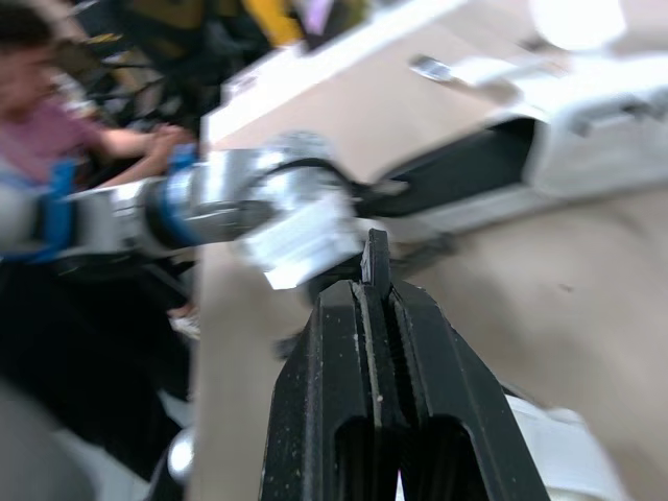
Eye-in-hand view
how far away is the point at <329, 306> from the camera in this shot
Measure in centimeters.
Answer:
About 7.3 cm
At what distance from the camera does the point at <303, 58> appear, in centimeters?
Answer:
About 65.6 cm
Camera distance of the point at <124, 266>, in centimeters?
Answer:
About 32.7 cm
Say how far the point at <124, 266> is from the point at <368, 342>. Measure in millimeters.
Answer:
About 314 mm
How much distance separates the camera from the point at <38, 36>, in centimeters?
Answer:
About 85.6 cm
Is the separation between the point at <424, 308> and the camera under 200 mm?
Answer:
Yes
